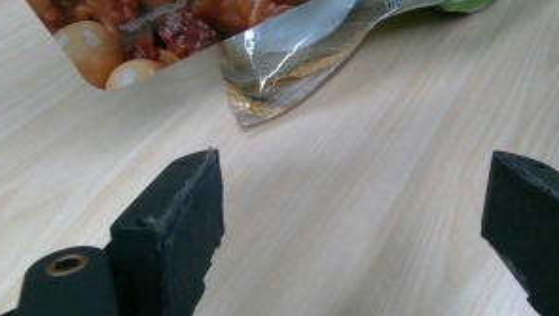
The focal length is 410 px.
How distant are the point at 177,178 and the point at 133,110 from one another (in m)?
0.158

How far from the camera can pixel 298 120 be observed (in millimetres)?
217

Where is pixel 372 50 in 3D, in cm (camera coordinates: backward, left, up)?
(-24.5, -5.7, 6.6)

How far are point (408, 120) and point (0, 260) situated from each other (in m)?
0.197

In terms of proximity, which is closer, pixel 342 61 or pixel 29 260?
pixel 29 260

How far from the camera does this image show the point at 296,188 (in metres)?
0.194

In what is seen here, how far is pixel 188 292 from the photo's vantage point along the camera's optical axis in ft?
0.257

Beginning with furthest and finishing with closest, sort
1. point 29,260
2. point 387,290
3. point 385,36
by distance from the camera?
point 385,36, point 29,260, point 387,290

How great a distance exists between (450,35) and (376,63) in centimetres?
5.6

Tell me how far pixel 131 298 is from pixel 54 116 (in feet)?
0.639

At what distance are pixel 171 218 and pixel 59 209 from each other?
0.150 meters

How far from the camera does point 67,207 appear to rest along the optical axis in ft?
0.650

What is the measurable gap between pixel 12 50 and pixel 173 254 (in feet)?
0.849

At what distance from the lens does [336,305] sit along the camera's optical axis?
16.1cm

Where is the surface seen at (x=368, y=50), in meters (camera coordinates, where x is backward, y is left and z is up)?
(-0.245, -0.054, 0.066)

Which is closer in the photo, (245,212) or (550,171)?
(550,171)

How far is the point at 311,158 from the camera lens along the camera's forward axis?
0.203 meters

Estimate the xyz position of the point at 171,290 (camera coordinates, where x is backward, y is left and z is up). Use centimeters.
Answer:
(-7.0, 1.8, -2.2)

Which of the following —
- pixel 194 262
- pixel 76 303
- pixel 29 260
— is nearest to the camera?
pixel 76 303

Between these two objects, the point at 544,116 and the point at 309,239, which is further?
the point at 544,116

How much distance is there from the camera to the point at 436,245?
0.172 m

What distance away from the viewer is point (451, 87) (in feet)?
0.731

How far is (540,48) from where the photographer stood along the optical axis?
9.31 inches
